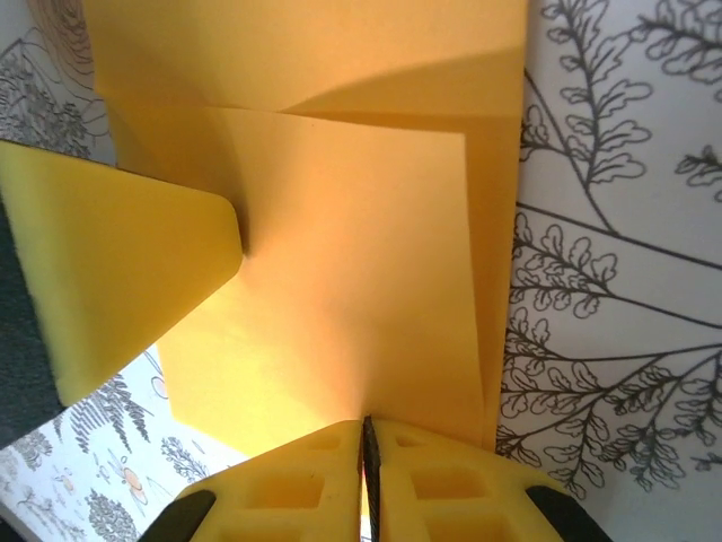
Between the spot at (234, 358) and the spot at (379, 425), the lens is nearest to the spot at (379, 425).
